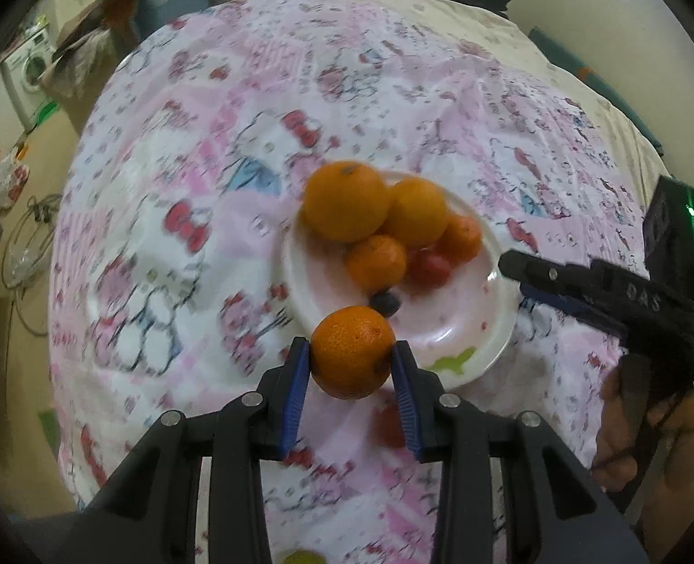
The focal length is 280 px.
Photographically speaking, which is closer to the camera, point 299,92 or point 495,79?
point 299,92

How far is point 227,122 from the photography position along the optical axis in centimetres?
24.2

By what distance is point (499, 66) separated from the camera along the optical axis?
36.7cm

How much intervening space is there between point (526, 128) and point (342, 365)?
477 millimetres

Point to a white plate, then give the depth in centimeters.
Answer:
[437,321], 21.8 centimeters

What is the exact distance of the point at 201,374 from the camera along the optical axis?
0.512 ft

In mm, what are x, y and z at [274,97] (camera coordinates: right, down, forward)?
(-91, -227, 280)

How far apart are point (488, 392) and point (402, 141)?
0.848 ft

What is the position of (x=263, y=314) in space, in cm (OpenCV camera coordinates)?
(-5.7, 2.2, 18.2)

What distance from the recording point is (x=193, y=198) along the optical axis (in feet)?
0.632

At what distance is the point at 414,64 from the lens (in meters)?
0.339

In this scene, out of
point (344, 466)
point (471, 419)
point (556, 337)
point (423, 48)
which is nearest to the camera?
point (471, 419)

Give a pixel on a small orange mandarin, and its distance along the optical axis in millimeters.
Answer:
[351, 353], 111 millimeters

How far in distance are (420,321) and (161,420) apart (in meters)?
0.191

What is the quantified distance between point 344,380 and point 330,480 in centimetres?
10.0

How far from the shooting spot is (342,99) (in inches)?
11.63

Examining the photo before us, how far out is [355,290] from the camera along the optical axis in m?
0.211

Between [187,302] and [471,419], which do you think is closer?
[471,419]

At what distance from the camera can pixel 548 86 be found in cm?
53.2
